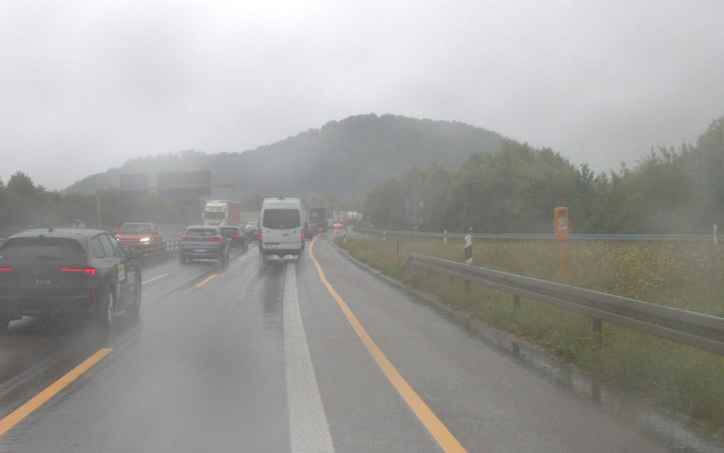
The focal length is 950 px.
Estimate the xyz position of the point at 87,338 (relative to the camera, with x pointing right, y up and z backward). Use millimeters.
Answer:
(-3690, -1435, -12501)

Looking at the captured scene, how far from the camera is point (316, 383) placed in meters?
9.27

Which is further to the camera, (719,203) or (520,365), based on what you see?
(719,203)

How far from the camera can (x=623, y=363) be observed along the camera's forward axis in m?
9.66

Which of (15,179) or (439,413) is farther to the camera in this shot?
(15,179)

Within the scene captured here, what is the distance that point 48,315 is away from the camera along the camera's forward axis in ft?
40.8

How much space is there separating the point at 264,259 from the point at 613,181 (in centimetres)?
3900

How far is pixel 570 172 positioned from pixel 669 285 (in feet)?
167

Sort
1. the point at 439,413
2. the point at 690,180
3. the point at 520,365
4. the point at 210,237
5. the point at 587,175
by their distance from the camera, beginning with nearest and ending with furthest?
the point at 439,413 → the point at 520,365 → the point at 210,237 → the point at 690,180 → the point at 587,175

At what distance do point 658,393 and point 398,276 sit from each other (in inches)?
791

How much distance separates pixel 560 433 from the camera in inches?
287

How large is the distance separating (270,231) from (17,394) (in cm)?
2694

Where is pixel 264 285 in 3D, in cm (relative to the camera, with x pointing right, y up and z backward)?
(-406, -234, -3915)

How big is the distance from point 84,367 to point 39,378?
238 centimetres

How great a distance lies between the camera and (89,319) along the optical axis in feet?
41.1

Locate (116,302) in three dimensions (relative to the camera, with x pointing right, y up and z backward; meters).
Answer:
(-3.34, -0.98, -12.65)

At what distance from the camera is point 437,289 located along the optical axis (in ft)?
73.8

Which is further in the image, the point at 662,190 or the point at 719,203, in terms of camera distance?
the point at 662,190

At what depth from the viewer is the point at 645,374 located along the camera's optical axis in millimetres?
9551

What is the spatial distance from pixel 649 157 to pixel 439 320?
1881 inches

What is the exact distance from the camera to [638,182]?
6226 centimetres

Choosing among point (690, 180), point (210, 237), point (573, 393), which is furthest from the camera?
point (690, 180)

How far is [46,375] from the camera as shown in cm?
1229
